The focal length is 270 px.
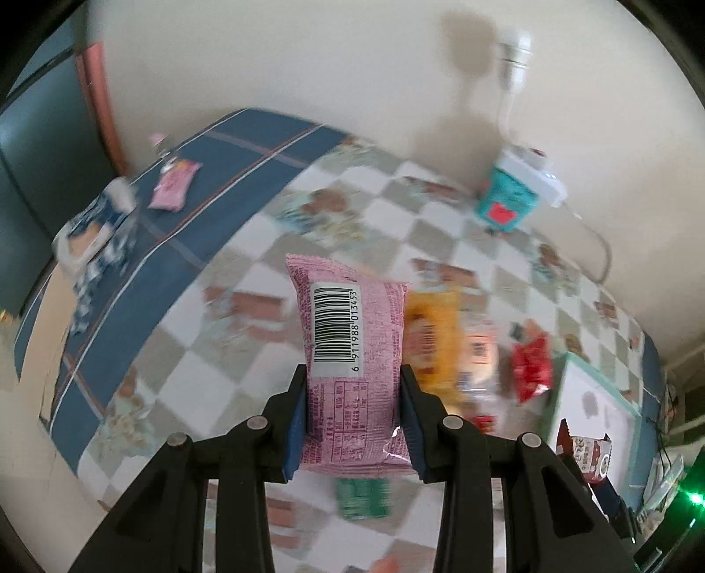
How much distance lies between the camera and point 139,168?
87.8cm

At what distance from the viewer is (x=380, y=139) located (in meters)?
0.438

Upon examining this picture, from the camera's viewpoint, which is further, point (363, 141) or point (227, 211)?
point (363, 141)

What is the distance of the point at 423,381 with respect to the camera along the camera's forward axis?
0.217 meters

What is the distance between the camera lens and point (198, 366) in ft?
0.757

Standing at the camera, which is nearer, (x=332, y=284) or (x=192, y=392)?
(x=332, y=284)

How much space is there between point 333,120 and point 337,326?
0.501 meters

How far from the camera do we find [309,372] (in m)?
0.101

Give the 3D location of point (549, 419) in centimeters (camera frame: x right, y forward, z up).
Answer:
(23.5, 23.5, -13.9)

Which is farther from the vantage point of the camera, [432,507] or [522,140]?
[522,140]

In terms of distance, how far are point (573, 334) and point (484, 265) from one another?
0.650ft

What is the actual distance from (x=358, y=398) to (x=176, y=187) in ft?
1.230

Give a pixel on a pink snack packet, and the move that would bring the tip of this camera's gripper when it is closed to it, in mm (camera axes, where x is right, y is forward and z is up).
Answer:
(350, 370), offset (0, -29, 9)

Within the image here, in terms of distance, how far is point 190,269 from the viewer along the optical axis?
0.902 ft

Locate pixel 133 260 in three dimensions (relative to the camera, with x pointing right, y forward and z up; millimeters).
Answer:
(-283, 265, 55)

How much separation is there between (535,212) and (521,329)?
0.807ft

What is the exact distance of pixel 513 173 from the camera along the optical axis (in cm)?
31.8

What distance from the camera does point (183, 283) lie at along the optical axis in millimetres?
266
